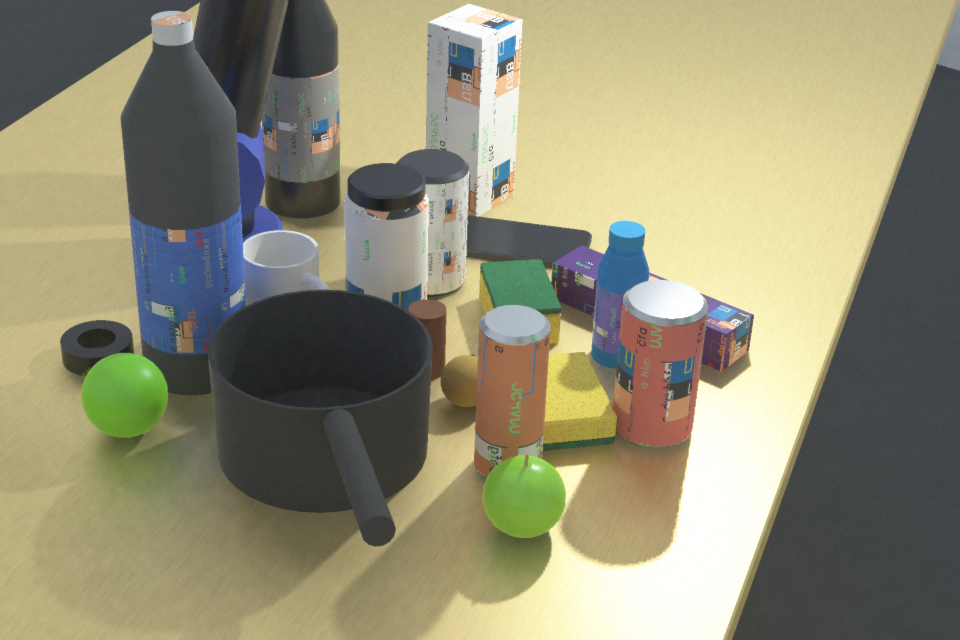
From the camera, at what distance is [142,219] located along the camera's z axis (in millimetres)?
1248

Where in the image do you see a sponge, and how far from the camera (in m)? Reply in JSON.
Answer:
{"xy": [576, 405], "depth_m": 1.280}

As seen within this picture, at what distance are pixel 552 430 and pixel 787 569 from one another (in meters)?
0.938

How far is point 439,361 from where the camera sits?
134.9 cm

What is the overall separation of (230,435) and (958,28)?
276.0 centimetres

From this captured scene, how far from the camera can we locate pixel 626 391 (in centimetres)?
126.3

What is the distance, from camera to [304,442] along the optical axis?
116.2cm

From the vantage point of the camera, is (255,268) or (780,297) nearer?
(255,268)

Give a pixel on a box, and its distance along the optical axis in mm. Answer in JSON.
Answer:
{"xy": [476, 98], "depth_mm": 1538}

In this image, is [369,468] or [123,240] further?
[123,240]

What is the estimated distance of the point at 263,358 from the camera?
129.6cm

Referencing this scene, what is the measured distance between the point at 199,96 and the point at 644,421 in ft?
1.397

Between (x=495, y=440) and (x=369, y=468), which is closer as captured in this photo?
(x=369, y=468)

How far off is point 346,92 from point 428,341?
70.1 cm

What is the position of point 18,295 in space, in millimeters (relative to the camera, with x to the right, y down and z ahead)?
(-417, -22, 1450)

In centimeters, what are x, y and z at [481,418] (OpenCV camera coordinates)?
(0.1, 7.5, 121.2)

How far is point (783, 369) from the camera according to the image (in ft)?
4.547

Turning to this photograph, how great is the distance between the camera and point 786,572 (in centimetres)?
209.6

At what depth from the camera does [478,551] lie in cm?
116.5
